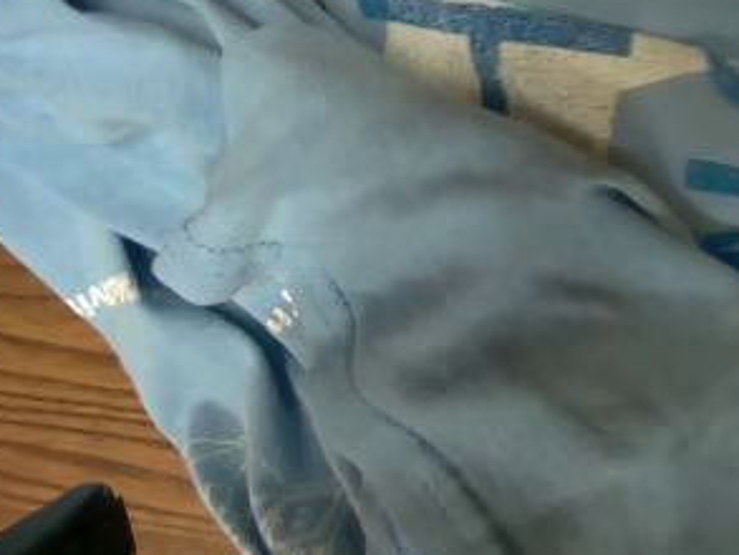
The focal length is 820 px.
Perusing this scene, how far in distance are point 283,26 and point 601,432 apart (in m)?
0.089

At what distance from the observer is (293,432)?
0.187 metres

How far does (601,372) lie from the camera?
13.4cm

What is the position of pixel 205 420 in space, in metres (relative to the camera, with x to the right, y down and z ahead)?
(-0.039, 0.034, 0.203)

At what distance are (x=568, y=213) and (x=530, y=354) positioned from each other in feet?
0.081

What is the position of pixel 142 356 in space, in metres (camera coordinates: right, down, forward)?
(-0.053, 0.019, 0.201)

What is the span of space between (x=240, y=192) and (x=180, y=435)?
8.3 centimetres

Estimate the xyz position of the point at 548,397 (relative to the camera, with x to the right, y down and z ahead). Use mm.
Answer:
(30, 20, 136)

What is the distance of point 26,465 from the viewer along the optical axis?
0.238 m

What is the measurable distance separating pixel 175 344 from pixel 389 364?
73 millimetres

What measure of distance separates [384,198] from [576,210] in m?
0.032

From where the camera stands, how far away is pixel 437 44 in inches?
6.09

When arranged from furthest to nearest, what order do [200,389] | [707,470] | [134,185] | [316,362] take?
1. [200,389]
2. [134,185]
3. [316,362]
4. [707,470]

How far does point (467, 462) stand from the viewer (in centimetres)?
14.5

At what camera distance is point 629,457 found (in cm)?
13.2

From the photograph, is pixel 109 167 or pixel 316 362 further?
pixel 109 167

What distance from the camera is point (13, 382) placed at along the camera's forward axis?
0.232m

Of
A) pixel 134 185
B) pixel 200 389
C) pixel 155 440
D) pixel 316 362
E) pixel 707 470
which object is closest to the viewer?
pixel 707 470

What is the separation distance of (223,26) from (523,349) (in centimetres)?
7.7

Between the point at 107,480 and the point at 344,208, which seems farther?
the point at 107,480

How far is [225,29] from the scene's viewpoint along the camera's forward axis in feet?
0.472

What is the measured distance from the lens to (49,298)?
22.2cm
